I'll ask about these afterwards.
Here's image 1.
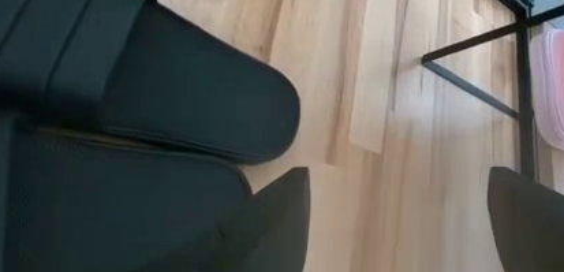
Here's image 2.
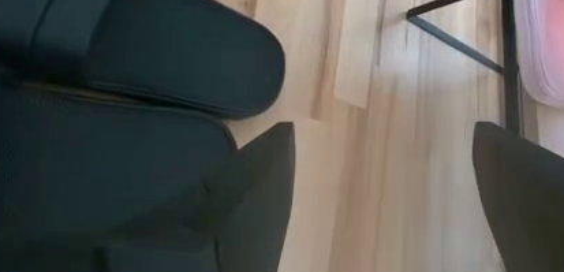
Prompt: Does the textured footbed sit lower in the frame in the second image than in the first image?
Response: No

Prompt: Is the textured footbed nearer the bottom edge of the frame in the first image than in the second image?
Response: Yes

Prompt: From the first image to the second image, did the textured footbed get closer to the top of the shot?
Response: Yes

